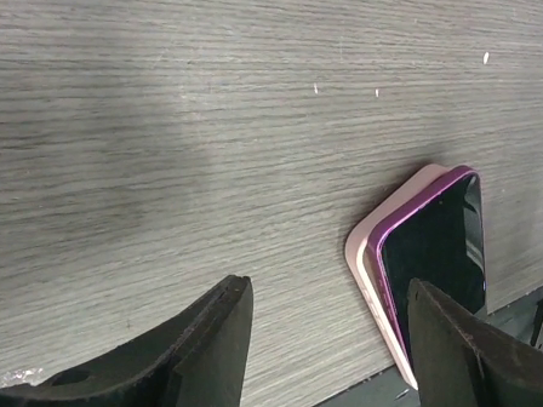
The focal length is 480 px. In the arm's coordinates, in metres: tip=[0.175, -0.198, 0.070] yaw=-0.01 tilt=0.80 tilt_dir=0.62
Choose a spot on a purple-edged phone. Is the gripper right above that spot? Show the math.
Purple-edged phone: at (428, 240)
Where the gripper would land: (235, 228)
Gap right in the image ≈ 0.096 m
Gap up in the image ≈ -0.027 m
Image right, in the arm's axes = (cos(yaw), sin(yaw)) = (cos(-0.01), sin(-0.01)) = (1.000, -0.010)
Image up, in the arm's axes = (-sin(yaw), cos(yaw)) = (0.010, 1.000)
Move = gap right × image right + gap up × image up = 0.096 × (1.000, -0.010) + (-0.027) × (0.010, 1.000) = (0.096, -0.028) m
Goal = tip + move = (0.175, -0.198) + (0.096, -0.028) = (0.271, -0.226) m
Length of the move = √(0.096² + (-0.028)²) = 0.100 m
Lined up (within 0.02 m)? 0.100 ≥ 0.02, so no
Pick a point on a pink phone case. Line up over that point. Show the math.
Pink phone case: at (457, 173)
Where the gripper would land: (235, 228)
Gap right in the image ≈ 0.112 m
Gap up in the image ≈ 0.005 m
Image right, in the arm's axes = (cos(yaw), sin(yaw)) = (cos(-0.01), sin(-0.01)) = (1.000, -0.010)
Image up, in the arm's axes = (-sin(yaw), cos(yaw)) = (0.010, 1.000)
Move = gap right × image right + gap up × image up = 0.112 × (1.000, -0.010) + 0.005 × (0.010, 1.000) = (0.112, 0.004) m
Goal = tip + move = (0.175, -0.198) + (0.112, 0.004) = (0.287, -0.194) m
Length of the move = √(0.112² + 0.004²) = 0.112 m
Lined up before moving (within 0.02 m)? 0.112 ≥ 0.02, so no
